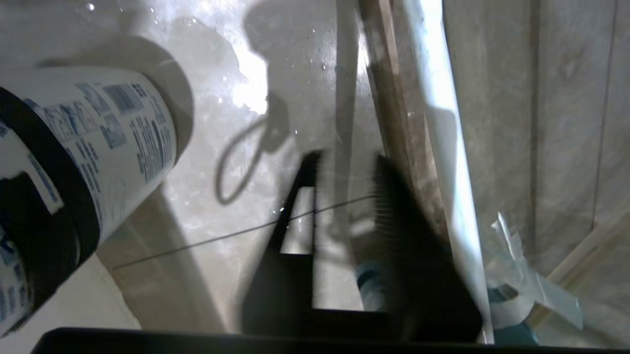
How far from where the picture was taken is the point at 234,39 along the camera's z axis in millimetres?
262

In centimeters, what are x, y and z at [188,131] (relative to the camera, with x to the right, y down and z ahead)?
(-11.3, -4.2, 28.5)

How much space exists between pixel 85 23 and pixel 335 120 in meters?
0.216

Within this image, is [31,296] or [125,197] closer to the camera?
[31,296]

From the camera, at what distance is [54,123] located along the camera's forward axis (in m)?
0.147

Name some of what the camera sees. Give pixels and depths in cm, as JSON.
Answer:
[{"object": "printed white cylinder", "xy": [99, 143], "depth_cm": 17.1}]

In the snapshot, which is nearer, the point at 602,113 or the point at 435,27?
the point at 435,27

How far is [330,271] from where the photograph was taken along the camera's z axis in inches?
13.84

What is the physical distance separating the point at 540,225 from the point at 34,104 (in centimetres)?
42.5

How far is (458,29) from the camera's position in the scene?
0.260 meters

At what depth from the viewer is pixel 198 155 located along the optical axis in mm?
293

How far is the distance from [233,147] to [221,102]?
4.1 cm

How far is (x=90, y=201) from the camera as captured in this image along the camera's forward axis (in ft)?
0.516

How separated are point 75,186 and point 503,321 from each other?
262mm

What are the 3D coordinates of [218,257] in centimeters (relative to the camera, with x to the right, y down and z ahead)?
(-10.0, 8.3, 33.3)

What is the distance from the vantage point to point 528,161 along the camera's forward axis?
31.2 cm

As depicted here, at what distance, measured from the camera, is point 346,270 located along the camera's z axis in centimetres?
35.1

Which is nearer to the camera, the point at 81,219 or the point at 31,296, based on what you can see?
the point at 31,296
